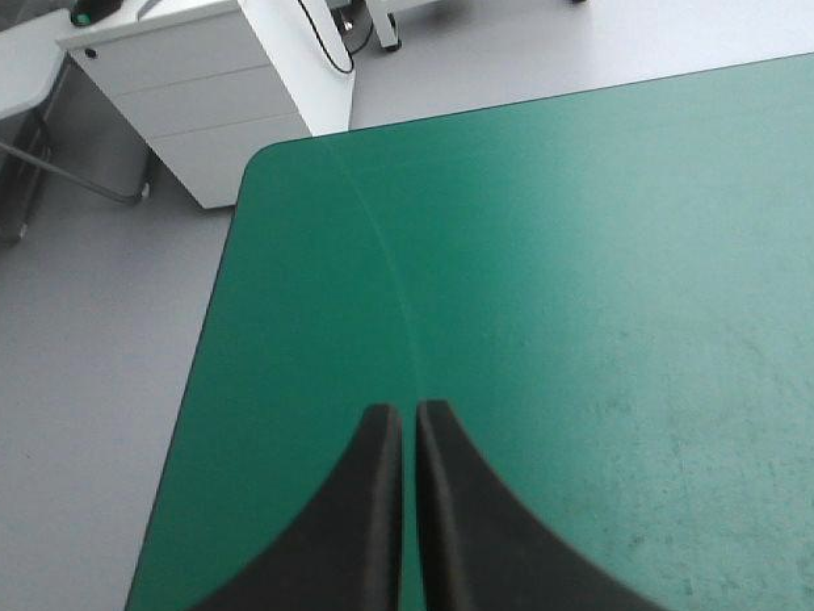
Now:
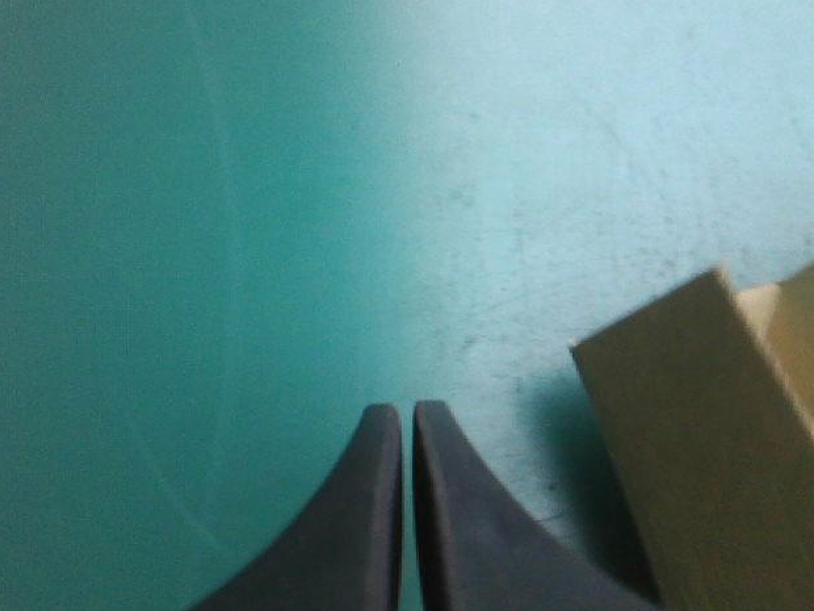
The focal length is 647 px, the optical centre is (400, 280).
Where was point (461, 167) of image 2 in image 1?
[616, 379]
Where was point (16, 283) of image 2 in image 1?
[260, 473]
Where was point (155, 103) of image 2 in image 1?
[365, 330]
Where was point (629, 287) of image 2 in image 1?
[789, 492]
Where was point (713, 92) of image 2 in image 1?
out of view
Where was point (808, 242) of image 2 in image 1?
out of view
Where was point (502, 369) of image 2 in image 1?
[669, 570]
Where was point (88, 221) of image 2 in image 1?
[314, 424]
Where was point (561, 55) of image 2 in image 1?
[698, 282]
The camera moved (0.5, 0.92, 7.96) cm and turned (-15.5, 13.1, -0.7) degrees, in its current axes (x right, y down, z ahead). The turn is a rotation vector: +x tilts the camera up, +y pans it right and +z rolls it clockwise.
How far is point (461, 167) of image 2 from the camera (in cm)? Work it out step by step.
In image 1: (616, 379)
Lens distortion: small
Without the rotation = (616, 379) rotated by (15.5, -13.1, 0.7) degrees = (459, 203)
Shift in y = 203 - 167 = 36 px
Pixels from centre = 203 - 280 = -77 px
Depth = (focal length · move down - pixels from centre · move ahead) / shift = (647 · 0.92 - (-77) · 7.96) / 36 = (595.24 - (-612.92)) / 36 = 1208.16 / 36 = 33.6 cm
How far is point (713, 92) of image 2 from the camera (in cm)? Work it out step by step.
In image 1: out of view, so can't triangulate
Depth ≈ 34.5 cm
